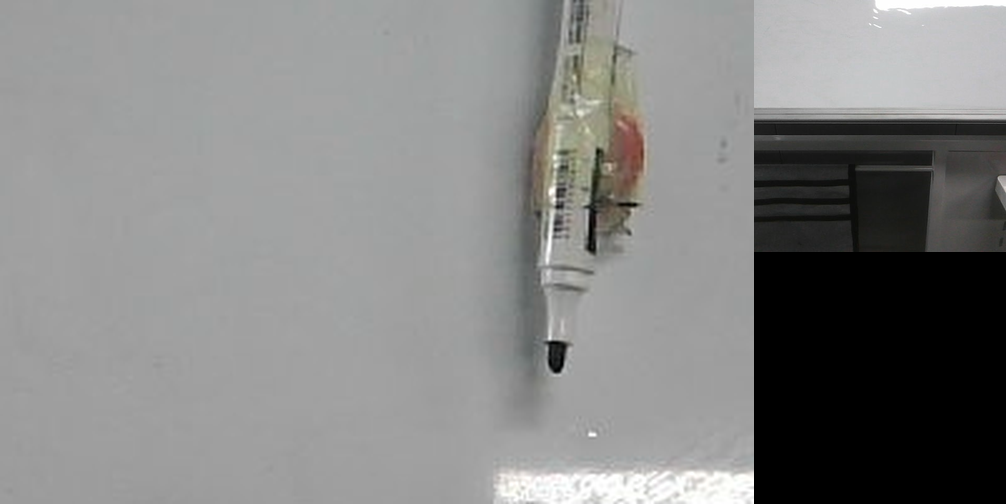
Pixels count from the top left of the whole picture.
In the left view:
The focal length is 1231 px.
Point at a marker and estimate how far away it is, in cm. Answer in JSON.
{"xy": [587, 112], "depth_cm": 32.4}
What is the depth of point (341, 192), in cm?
34.2
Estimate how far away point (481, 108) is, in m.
0.347
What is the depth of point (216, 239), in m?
0.340
